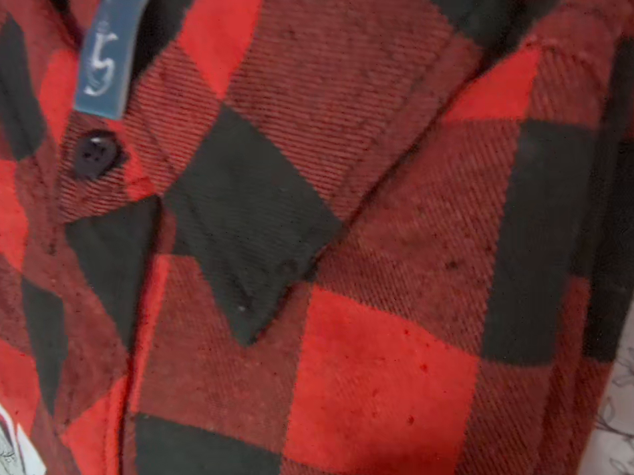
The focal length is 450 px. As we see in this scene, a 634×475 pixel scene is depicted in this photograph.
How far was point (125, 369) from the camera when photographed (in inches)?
4.59

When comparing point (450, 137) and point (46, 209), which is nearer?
point (450, 137)

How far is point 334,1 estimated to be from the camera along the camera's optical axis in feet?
0.259

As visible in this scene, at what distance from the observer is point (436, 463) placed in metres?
0.079

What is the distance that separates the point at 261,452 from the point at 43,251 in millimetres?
94

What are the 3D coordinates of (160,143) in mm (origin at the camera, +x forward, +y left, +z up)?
(105, 33, 18)

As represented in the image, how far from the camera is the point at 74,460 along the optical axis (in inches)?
5.30

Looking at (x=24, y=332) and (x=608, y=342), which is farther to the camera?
(x=24, y=332)

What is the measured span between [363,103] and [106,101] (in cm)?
6.0

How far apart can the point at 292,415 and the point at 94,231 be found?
64mm

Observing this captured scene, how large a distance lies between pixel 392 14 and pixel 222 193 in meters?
0.048

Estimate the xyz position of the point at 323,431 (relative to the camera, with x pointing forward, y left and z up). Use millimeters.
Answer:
(93, -2, -39)

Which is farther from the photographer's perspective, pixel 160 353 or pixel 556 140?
pixel 160 353

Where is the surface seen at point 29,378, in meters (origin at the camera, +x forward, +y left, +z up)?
(0.175, 0.103, -0.049)

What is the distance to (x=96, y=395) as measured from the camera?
0.122m

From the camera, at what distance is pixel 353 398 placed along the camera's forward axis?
0.089 m

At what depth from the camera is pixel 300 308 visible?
96 mm

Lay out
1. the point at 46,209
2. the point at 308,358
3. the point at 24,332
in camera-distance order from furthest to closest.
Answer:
the point at 24,332 → the point at 46,209 → the point at 308,358

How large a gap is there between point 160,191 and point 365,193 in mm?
49

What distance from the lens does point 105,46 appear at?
4.25 inches

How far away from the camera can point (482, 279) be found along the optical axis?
76mm

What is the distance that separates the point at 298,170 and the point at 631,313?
7.4 cm

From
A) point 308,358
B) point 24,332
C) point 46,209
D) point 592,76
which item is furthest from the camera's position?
point 24,332
